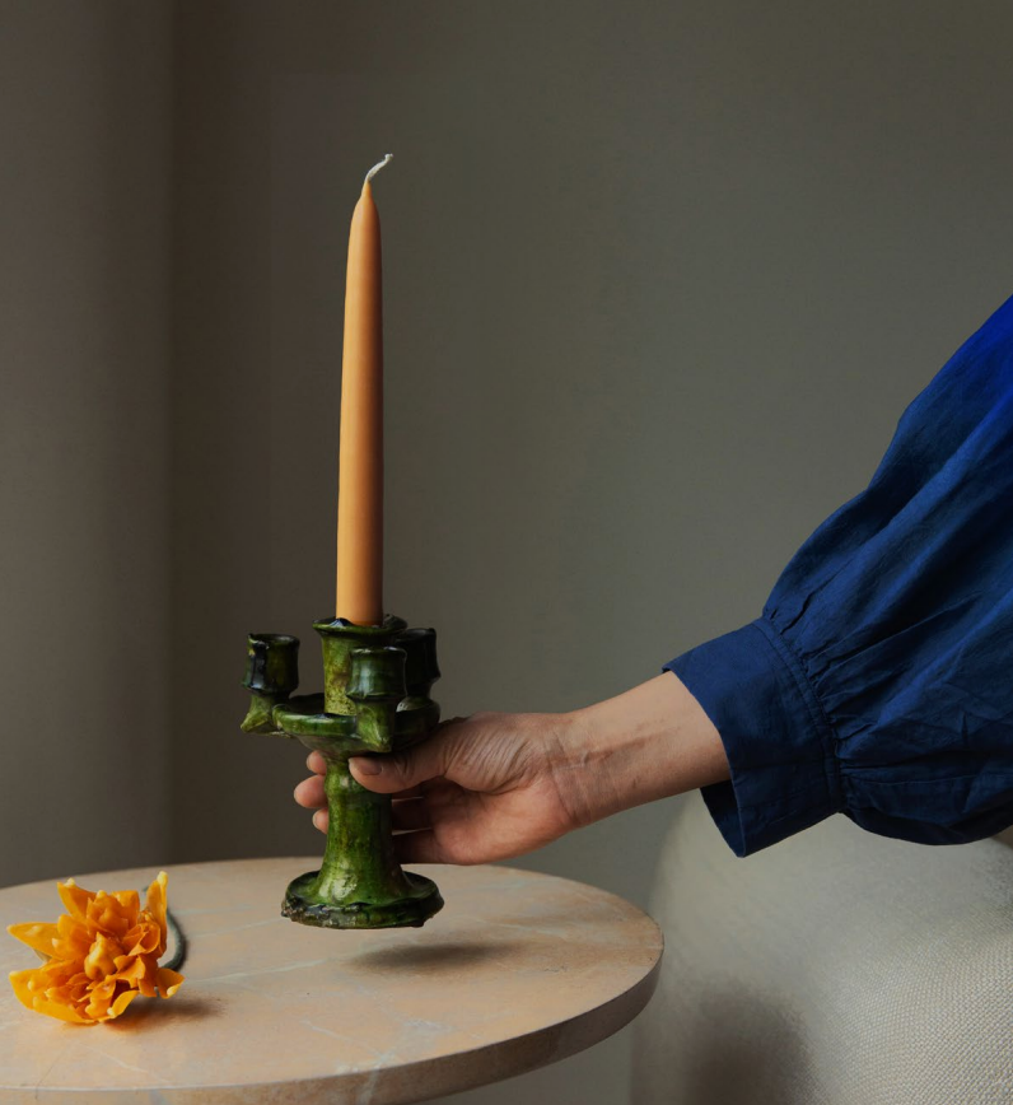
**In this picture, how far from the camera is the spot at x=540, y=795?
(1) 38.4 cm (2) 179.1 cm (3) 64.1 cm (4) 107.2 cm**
(4) 107.2 cm

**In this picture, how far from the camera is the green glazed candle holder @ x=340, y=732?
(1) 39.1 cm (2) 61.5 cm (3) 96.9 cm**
(3) 96.9 cm

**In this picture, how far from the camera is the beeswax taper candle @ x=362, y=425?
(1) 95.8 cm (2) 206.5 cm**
(1) 95.8 cm

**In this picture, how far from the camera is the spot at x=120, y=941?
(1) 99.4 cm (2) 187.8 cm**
(1) 99.4 cm

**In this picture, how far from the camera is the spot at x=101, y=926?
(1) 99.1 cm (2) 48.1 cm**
(1) 99.1 cm

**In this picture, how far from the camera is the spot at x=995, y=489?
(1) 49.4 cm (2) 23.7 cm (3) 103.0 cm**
(3) 103.0 cm

